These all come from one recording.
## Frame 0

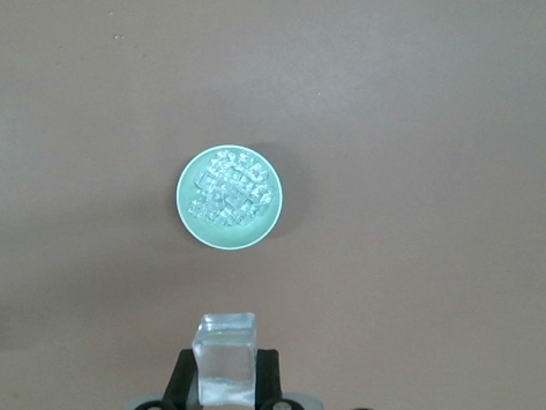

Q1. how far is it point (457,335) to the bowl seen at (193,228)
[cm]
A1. 42.1 cm

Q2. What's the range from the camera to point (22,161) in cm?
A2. 59.4 cm

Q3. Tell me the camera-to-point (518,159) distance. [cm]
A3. 62.4 cm

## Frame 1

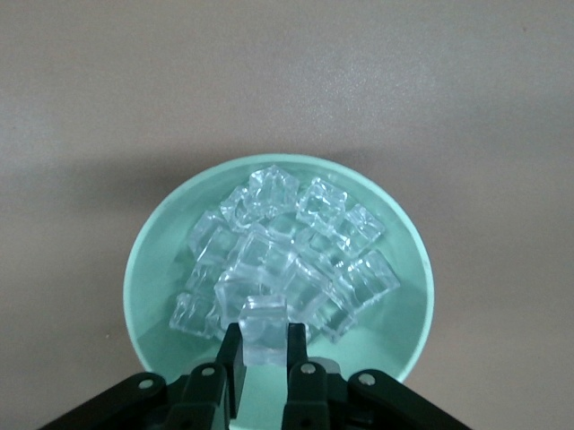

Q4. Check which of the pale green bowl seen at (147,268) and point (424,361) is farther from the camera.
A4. point (424,361)

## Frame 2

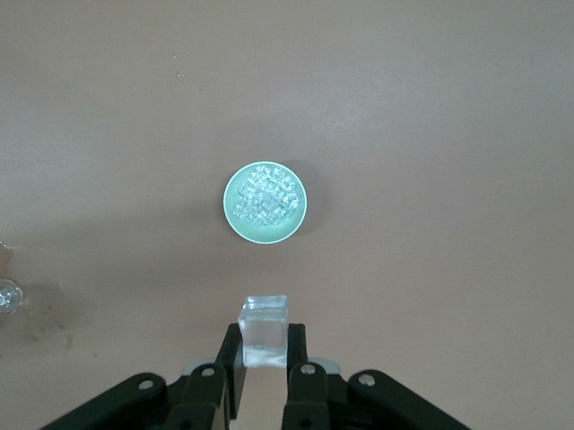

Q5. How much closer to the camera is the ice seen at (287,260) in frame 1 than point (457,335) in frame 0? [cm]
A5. 49.7 cm

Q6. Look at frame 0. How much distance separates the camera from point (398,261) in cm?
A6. 64.2 cm

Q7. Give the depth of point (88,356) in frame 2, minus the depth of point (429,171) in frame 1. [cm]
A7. 47.4 cm

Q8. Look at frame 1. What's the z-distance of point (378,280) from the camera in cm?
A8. 16.8 cm

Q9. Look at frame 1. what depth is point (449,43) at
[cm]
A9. 17.5 cm

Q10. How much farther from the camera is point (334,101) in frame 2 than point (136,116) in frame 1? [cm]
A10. 39.7 cm

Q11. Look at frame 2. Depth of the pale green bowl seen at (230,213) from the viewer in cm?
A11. 57.1 cm

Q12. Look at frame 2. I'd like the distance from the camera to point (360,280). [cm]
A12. 63.7 cm

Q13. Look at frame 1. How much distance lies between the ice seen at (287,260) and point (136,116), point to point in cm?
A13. 10.9 cm

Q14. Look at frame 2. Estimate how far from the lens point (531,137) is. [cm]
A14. 59.0 cm

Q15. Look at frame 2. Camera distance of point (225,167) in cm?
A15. 59.8 cm

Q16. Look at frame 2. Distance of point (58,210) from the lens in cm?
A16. 61.0 cm

